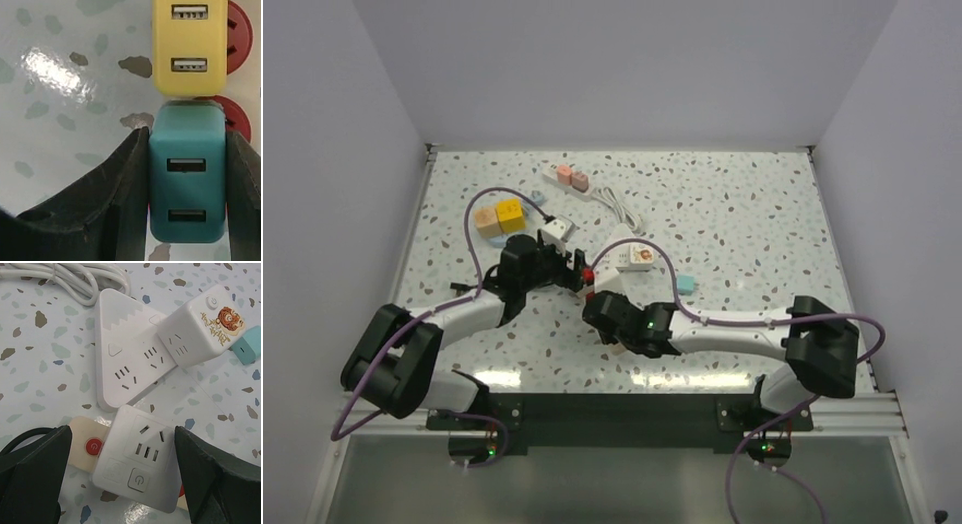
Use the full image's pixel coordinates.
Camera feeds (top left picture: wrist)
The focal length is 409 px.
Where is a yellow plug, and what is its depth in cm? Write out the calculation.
Position in the image: (189, 39)
Edge pixels: (152, 38), (227, 38)
Size in the image = 227 - 152 = 75 px
Physical size ≈ 2.5 cm
Distance = focal length * physical size / size in the image = 409 * 2.5 / 75 = 13.6 cm
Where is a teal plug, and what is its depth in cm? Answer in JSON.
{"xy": [186, 200], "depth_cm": 12.8}
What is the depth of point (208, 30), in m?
0.14
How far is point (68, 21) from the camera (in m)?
0.21
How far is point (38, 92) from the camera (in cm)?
21.8
